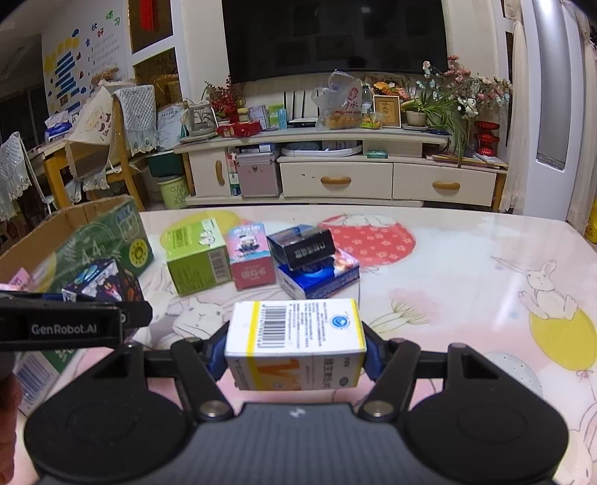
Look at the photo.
(1) For my lab report, what is the width of the loose box at (261, 257)? Reply in plain English.
Solution: It measures about 41 mm.
(2) what is distance of the loose box at (261, 257) to the camera
Reply in plain English.
Solution: About 267 mm.
(3) Tell me the distance from the camera to the tabletop at (466, 269). Reply in plain English.
Solution: About 268 mm from the camera.
